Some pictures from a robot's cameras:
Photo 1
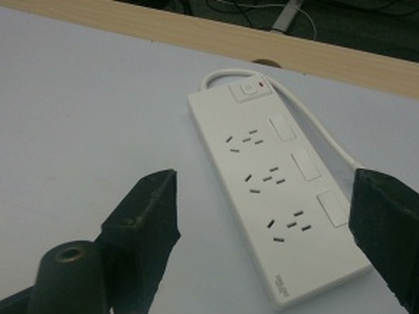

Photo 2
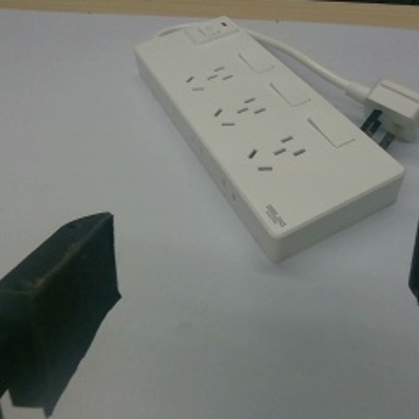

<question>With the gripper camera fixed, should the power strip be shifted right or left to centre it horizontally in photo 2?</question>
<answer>Left</answer>
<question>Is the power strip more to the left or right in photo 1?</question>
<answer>Right</answer>
